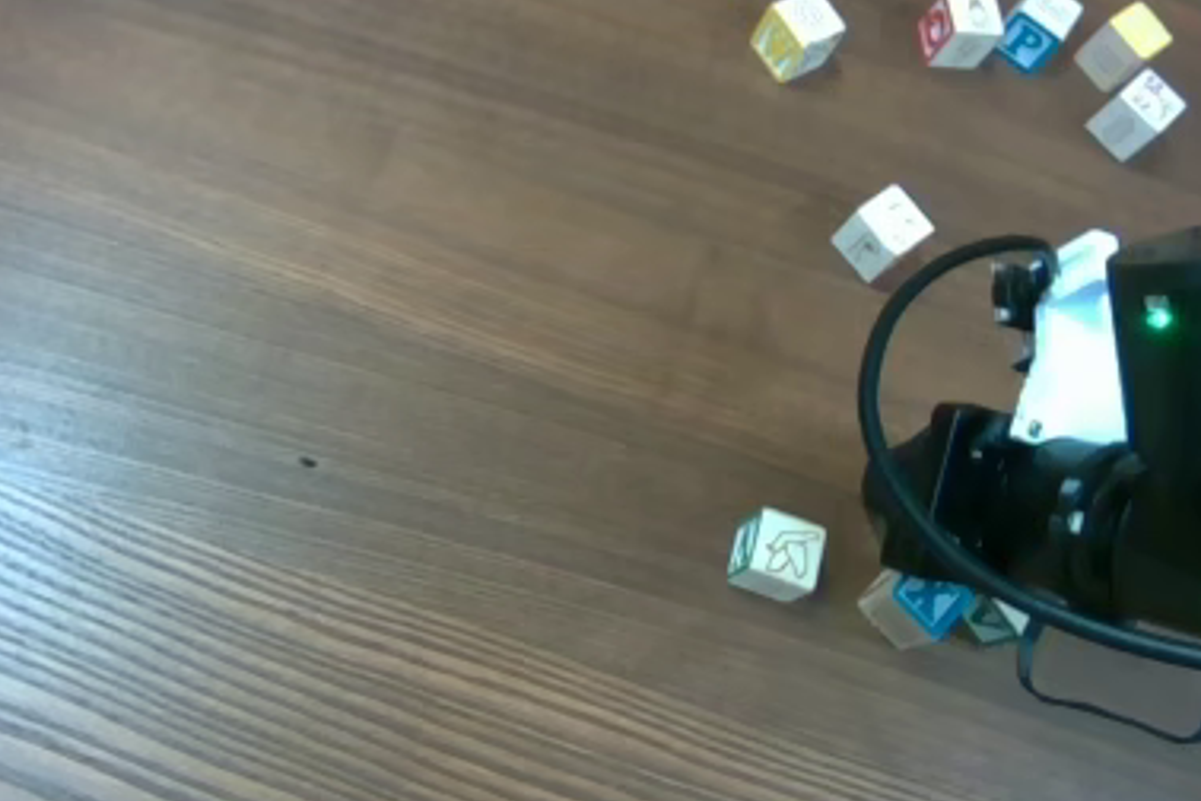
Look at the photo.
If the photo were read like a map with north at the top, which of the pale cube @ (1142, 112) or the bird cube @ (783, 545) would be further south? the bird cube
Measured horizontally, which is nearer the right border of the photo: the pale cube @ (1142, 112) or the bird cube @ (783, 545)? the pale cube
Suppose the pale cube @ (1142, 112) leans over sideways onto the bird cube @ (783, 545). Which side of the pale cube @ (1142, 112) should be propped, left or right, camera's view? left
